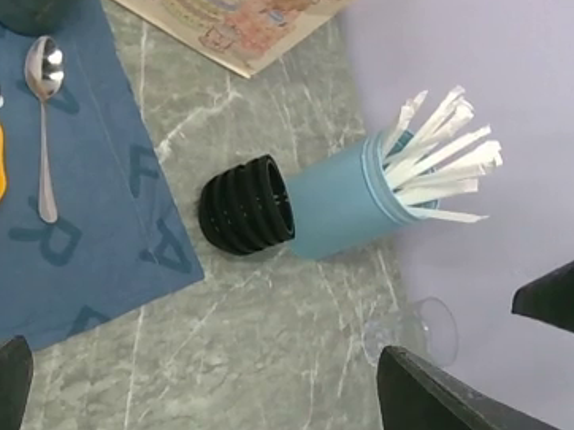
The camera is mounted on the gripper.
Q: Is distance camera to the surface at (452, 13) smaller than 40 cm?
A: no
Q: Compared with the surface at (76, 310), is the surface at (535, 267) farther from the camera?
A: yes
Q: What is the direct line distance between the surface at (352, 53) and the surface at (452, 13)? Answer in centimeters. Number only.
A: 16.3
